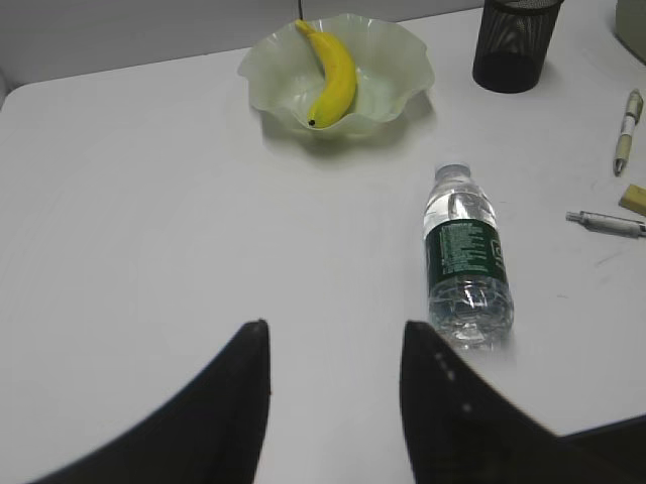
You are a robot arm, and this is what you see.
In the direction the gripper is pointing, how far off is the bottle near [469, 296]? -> 20.9 cm
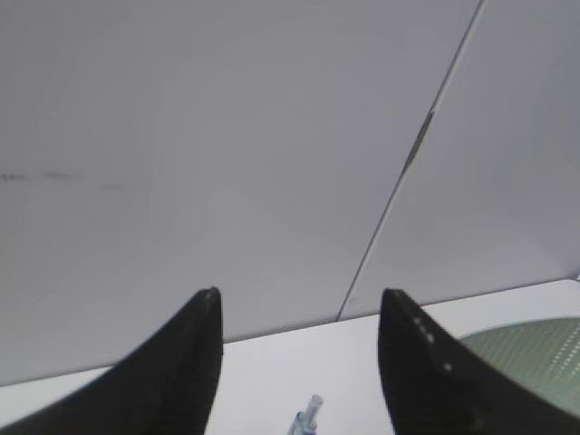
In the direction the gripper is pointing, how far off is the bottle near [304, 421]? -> 5.6 cm
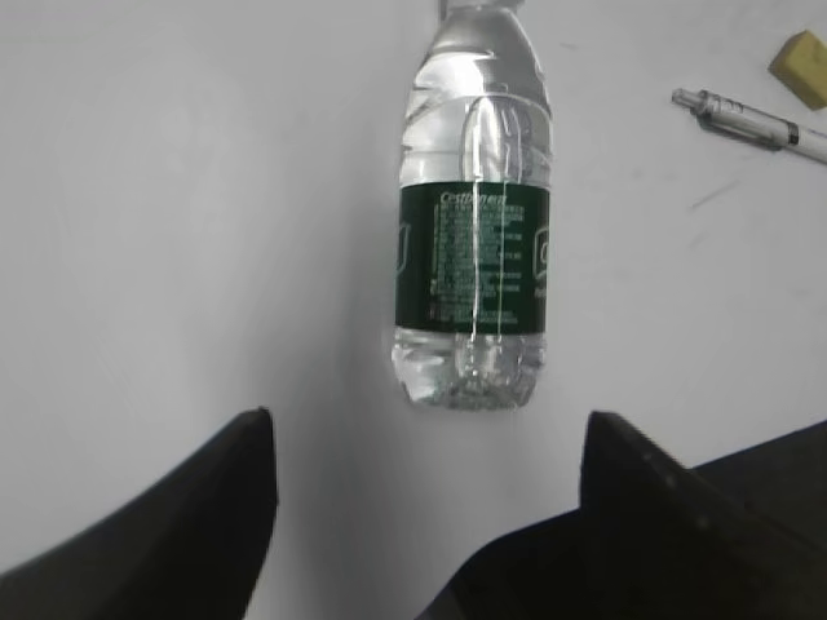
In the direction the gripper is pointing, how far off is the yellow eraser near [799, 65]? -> 21.3 cm
